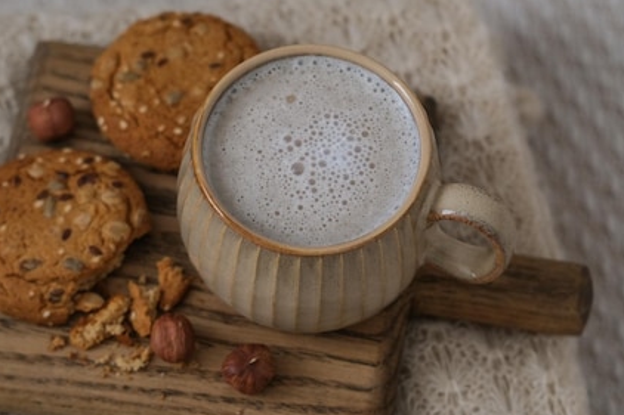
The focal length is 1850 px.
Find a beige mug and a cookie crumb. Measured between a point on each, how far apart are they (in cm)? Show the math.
Beige mug: at (326, 192), depth ~ 66.9 cm
Cookie crumb: at (101, 324), depth ~ 71.5 cm
Offset in the image plane ~ 9.8 cm
Depth offset = 71.5 - 66.9 = 4.6 cm
Total distance = sqrt(offset in the image plane**2 + depth offset**2) = sqrt(9.8**2 + 4.6**2) = 10.8 cm
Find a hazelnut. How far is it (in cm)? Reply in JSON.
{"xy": [249, 368], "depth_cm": 69.8}
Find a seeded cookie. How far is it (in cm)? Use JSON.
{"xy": [46, 231], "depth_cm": 72.0}
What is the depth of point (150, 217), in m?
0.737
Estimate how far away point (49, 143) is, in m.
0.764
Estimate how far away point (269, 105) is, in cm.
68.4
